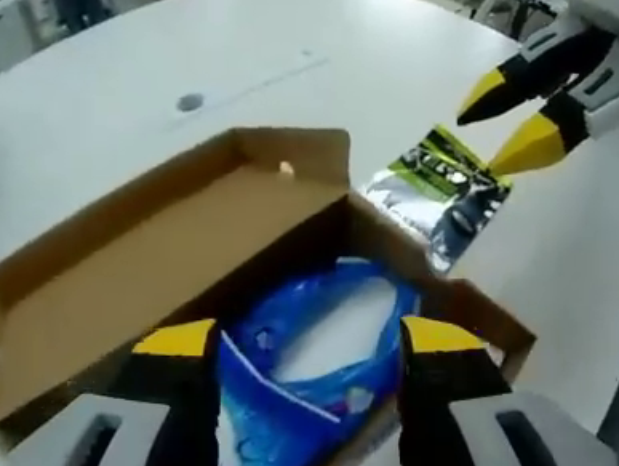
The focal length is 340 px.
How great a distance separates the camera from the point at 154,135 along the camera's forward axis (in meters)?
0.377

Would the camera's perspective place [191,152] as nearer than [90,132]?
Yes

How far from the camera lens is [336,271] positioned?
226 mm

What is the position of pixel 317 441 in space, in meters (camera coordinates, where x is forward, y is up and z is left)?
(0.172, -0.123, -0.005)

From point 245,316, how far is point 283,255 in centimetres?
4.6

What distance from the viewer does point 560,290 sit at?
0.852 ft

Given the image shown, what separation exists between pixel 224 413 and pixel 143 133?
347 millimetres

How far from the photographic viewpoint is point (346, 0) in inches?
26.23

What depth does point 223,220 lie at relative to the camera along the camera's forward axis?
0.241m

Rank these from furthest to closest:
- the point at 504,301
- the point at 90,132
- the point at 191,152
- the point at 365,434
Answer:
the point at 90,132 → the point at 191,152 → the point at 504,301 → the point at 365,434

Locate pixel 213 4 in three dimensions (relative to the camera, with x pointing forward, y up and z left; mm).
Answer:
(662, 547, 240)

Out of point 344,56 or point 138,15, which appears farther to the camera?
point 138,15

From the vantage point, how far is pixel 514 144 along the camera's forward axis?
16.1cm

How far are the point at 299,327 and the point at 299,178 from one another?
0.365 feet

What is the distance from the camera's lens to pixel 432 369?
3.27 inches

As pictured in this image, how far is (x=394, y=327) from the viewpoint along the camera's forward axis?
19.6cm

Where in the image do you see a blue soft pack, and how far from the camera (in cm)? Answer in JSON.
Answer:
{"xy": [298, 377], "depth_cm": 18.9}
